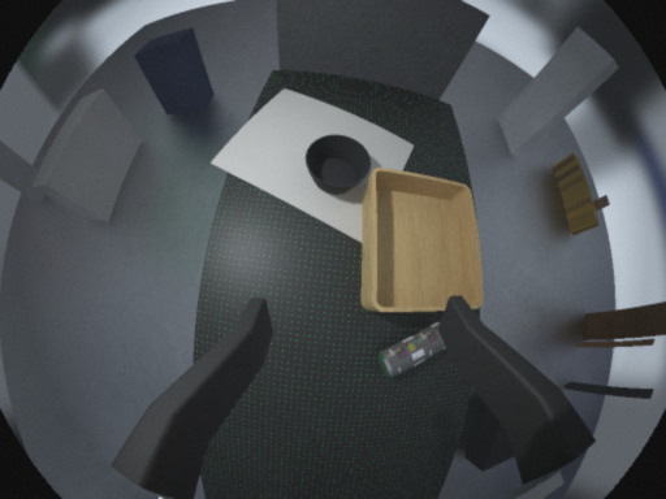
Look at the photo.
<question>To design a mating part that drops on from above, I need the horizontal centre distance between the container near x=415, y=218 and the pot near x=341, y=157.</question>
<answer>22 centimetres</answer>
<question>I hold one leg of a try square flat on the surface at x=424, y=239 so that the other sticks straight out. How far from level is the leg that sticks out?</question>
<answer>90°</answer>
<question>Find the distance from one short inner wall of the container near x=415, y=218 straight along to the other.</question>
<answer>24 centimetres</answer>
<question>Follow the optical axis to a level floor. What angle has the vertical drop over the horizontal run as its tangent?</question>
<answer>75°</answer>
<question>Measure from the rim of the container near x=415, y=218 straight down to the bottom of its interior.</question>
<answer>7 centimetres</answer>
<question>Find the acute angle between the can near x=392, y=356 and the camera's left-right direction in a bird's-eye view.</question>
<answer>21°</answer>
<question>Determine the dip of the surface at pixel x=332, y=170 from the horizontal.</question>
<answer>0°</answer>
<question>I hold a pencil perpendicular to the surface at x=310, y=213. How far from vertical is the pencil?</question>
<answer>1°</answer>
